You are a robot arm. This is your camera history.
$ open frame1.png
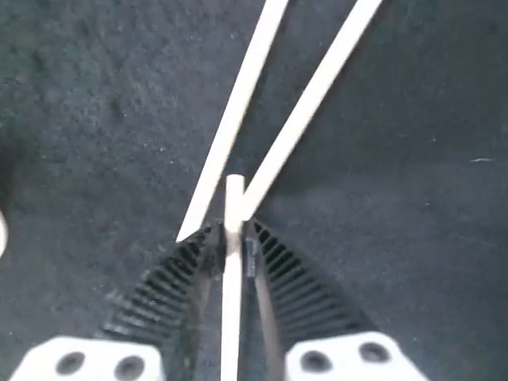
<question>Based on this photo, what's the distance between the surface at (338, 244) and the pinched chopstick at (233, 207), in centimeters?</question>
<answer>5 centimeters.</answer>
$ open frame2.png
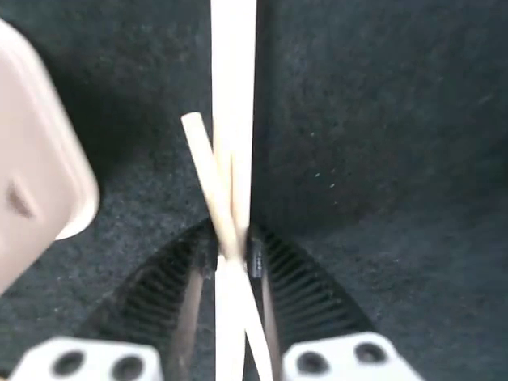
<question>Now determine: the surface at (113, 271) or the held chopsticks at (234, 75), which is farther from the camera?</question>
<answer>The surface at (113, 271).</answer>
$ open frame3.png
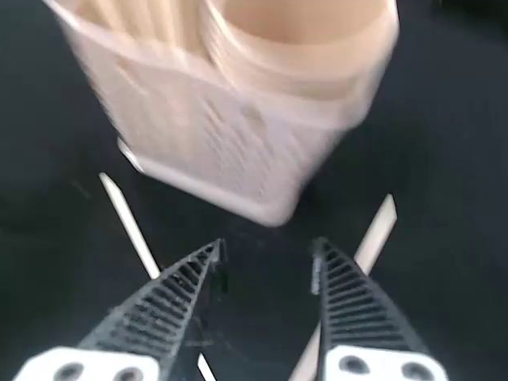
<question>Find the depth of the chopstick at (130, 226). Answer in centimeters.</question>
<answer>27 centimeters.</answer>
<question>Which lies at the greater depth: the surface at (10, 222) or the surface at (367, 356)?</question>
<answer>The surface at (10, 222).</answer>
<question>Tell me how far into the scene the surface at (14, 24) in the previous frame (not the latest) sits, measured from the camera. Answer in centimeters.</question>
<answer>11 centimeters.</answer>
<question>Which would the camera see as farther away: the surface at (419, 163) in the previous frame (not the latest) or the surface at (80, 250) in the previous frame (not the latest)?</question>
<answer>The surface at (80, 250) in the previous frame (not the latest).</answer>
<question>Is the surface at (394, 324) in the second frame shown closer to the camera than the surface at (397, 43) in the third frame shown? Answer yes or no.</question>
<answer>Yes.</answer>
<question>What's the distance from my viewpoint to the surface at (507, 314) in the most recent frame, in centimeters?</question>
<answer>27 centimeters.</answer>
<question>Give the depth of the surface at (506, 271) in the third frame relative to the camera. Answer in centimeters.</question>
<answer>28 centimeters.</answer>
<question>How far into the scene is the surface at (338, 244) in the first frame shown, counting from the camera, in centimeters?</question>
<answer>14 centimeters.</answer>
